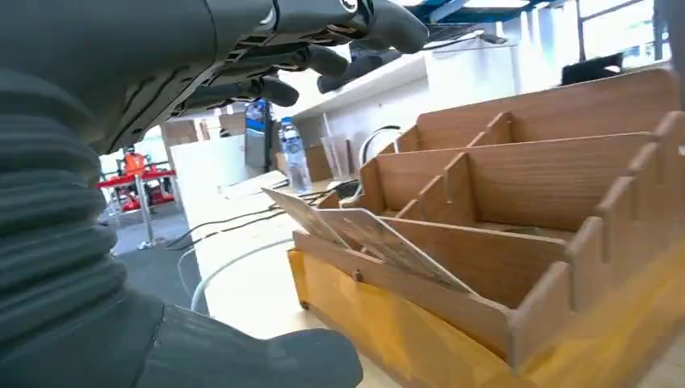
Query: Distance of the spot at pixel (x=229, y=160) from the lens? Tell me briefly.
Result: In camera coordinates, the spot at pixel (x=229, y=160) has a depth of 59.7 in.
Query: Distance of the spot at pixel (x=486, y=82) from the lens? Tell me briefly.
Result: In camera coordinates, the spot at pixel (x=486, y=82) has a depth of 22.6 in.
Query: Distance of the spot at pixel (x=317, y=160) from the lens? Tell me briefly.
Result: In camera coordinates, the spot at pixel (x=317, y=160) has a depth of 44.3 in.
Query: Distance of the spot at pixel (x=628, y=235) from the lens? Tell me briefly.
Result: In camera coordinates, the spot at pixel (x=628, y=235) has a depth of 5.7 in.
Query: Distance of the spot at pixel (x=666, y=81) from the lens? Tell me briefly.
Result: In camera coordinates, the spot at pixel (x=666, y=81) has a depth of 7.3 in.
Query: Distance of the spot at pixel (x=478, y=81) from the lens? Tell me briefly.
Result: In camera coordinates, the spot at pixel (x=478, y=81) has a depth of 22.4 in.
